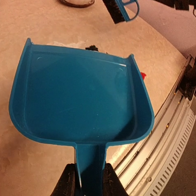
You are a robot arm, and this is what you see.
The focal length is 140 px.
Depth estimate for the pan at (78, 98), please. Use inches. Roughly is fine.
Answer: Roughly 5 inches.
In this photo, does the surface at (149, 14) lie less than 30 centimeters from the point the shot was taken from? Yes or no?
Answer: No
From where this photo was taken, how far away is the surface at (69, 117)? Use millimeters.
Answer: It's about 119 millimeters away.
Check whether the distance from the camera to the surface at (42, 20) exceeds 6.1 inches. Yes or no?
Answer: Yes
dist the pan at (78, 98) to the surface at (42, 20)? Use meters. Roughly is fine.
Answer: The distance is about 0.39 meters.
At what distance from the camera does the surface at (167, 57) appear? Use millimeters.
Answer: About 499 millimeters from the camera.
